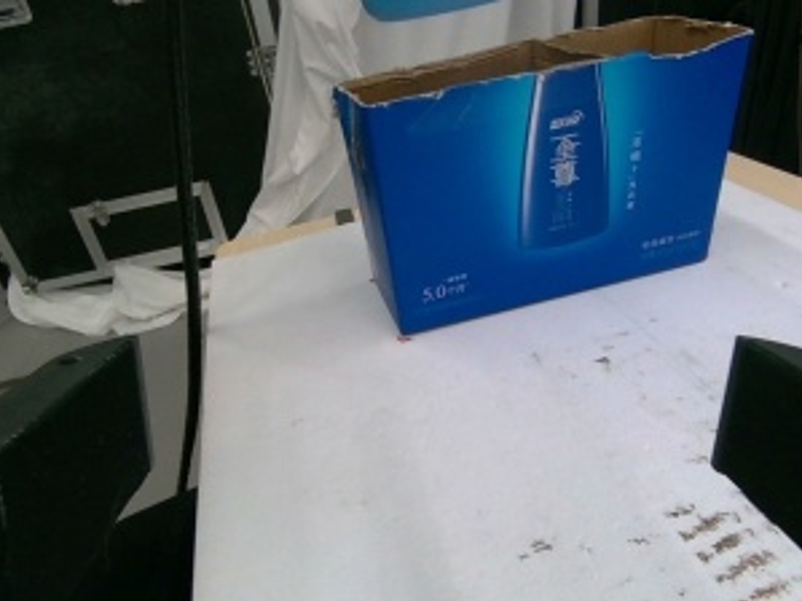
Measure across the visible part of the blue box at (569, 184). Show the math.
Physical size ~ 18.2 cm
Endpoints: (537, 41), (592, 284)
Size in pixels = sqrt((592 - 537)**2 + (284 - 41)**2) = 249 px
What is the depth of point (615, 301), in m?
0.418
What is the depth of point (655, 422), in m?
0.319
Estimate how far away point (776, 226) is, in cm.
47.0
